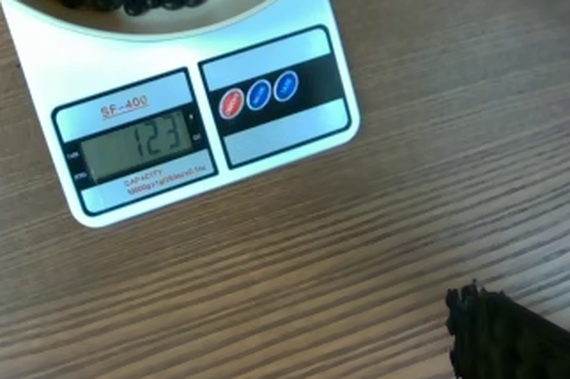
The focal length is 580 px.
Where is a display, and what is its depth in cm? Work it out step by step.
Location: (137, 146)
Opposite edges: (85, 163), (186, 128)
Size in pixels = sqrt((186 - 85)^2 + (163 - 128)^2) = 107 px
Physical size: about 5.1 cm
Distance from the camera = focal length * physical size / size in pixels = 580 * 5.1 / 107 = 27.6 cm
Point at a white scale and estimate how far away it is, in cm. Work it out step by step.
Location: (184, 114)
Opposite edges: (39, 120), (335, 23)
Size in pixels = sqrt((335 - 39)^2 + (120 - 23)^2) = 311 px
Physical size: about 15.2 cm
Distance from the camera = focal length * physical size / size in pixels = 580 * 15.2 / 311 = 28.3 cm
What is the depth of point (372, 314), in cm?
31.3
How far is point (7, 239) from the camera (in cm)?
28.8
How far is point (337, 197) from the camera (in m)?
0.311
